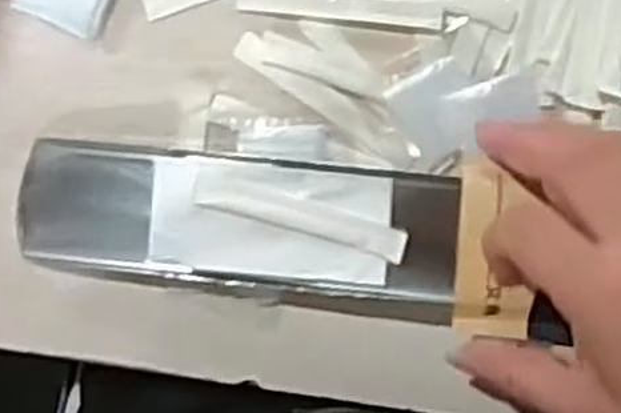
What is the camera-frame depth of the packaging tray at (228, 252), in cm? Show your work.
Edges: (16, 214), (473, 249)
Physical size across the line of sight: about 19.4 cm
Apparent size = sqrt((473 - 16)^2 + (249 - 214)^2) = 458 px
Focal length: about 920 px
Distance from the camera = focal length * physical size / apparent size = 920 * 19.4 / 458 = 39.0 cm
